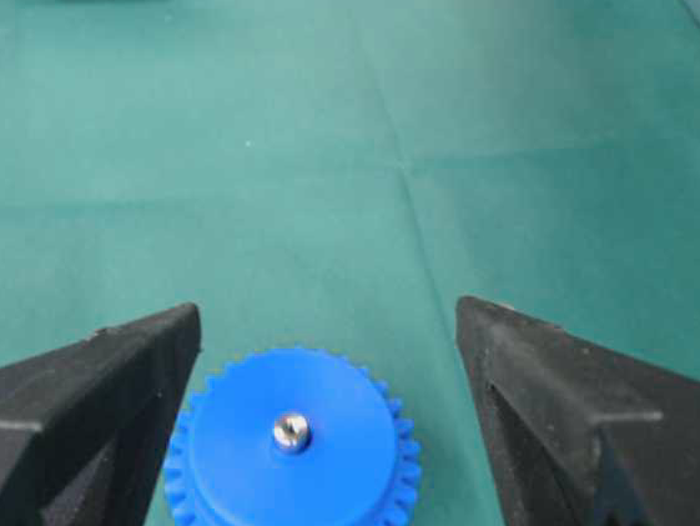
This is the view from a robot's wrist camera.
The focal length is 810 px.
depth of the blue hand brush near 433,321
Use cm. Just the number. No blue hand brush visible
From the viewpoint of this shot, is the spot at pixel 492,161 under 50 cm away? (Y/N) Y
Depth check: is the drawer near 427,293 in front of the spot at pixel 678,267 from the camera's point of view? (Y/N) No drawer visible
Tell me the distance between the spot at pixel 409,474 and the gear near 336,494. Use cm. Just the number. 3.3
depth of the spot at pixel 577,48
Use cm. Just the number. 47.8
